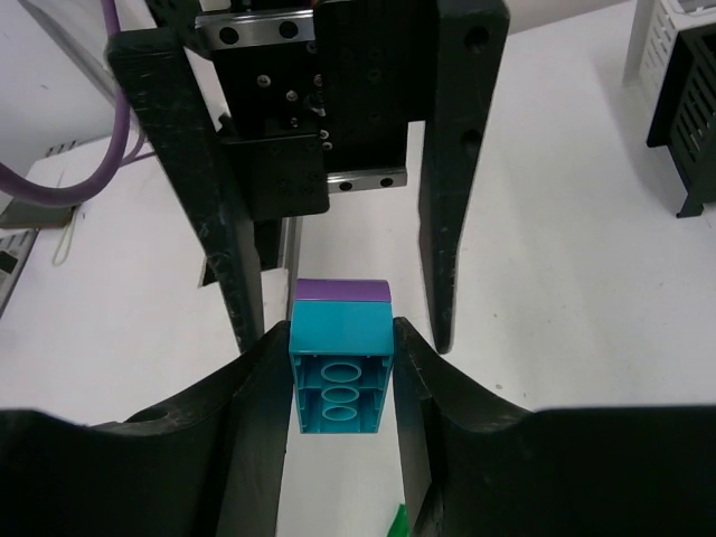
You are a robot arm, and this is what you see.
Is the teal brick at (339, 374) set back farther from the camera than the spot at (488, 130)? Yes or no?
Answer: No
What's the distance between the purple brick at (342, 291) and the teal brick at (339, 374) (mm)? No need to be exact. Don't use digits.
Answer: Twenty-seven millimetres
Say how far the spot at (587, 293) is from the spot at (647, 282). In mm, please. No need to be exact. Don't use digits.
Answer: Fifty-one millimetres
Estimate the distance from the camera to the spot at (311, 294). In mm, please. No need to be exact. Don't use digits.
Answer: One hundred forty-three millimetres
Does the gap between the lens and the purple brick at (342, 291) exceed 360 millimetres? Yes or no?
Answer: No
